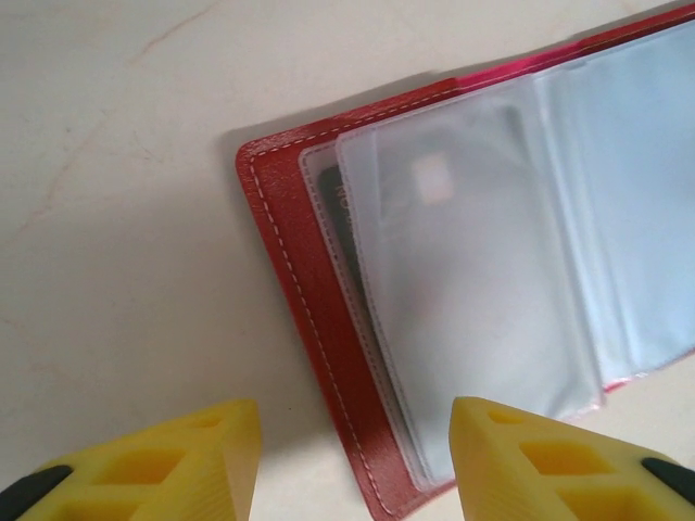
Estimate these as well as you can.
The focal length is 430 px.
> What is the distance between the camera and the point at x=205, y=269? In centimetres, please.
It's 10.0 cm away.
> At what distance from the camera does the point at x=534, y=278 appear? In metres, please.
The point at x=534, y=278 sits about 0.122 m away.
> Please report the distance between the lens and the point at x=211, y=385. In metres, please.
Roughly 0.103 m from the viewpoint.
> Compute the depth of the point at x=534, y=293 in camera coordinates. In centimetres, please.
Roughly 12.2 cm from the viewpoint.
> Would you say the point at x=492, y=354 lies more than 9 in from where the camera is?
no
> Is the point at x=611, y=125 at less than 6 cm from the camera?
no
